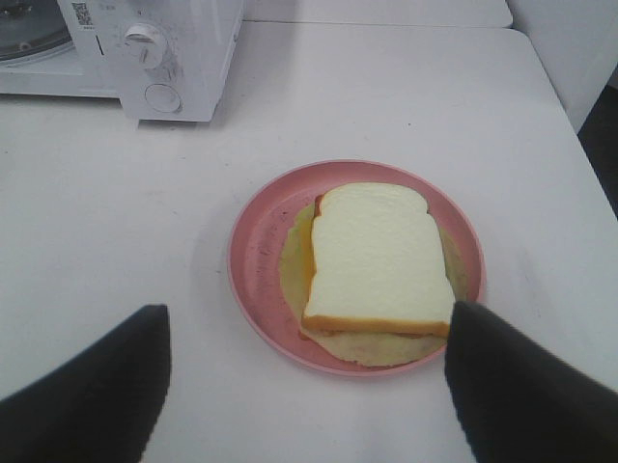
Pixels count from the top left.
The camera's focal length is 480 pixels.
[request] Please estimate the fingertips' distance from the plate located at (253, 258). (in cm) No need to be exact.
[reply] 30
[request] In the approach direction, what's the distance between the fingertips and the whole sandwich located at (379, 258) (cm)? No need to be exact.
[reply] 22
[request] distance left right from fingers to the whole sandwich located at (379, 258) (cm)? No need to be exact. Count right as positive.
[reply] 6
